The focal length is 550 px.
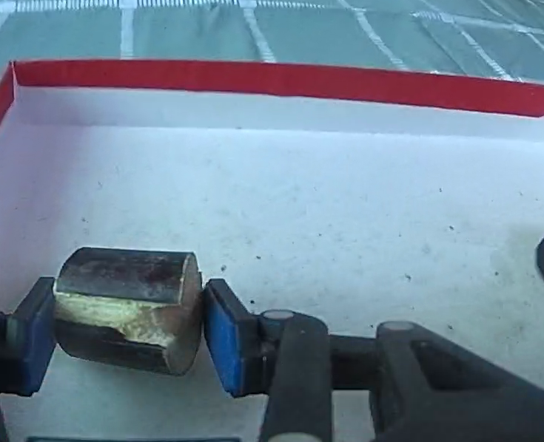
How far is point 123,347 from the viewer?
0.130m

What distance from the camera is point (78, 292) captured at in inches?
5.13

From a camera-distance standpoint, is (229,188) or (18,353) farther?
(229,188)

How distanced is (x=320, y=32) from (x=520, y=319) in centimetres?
25.3

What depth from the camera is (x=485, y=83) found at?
281 mm

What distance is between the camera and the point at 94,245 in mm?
198

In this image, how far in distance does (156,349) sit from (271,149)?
148 millimetres

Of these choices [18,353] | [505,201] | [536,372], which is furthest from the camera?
[505,201]

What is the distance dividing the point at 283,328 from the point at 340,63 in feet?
0.894

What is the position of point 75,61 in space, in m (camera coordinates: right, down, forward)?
(-0.090, -0.074, 0.238)

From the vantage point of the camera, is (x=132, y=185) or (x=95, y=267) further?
(x=132, y=185)

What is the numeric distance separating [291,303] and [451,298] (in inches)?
2.59

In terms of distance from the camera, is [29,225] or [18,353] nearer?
[18,353]

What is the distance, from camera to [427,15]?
0.436 metres

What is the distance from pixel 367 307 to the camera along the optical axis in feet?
0.651

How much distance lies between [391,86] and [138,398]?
0.640 feet

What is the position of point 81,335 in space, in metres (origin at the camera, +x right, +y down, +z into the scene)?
(-0.047, 0.030, 0.131)

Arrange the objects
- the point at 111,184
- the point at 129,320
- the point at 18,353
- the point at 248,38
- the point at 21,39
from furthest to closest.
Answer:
1. the point at 248,38
2. the point at 21,39
3. the point at 111,184
4. the point at 129,320
5. the point at 18,353

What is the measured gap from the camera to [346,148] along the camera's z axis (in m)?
0.267

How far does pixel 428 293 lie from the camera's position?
0.208m

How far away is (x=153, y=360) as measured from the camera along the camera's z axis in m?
0.131

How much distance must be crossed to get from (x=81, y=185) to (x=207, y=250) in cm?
6.3

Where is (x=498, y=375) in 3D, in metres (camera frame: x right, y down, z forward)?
(0.039, 0.026, 0.085)
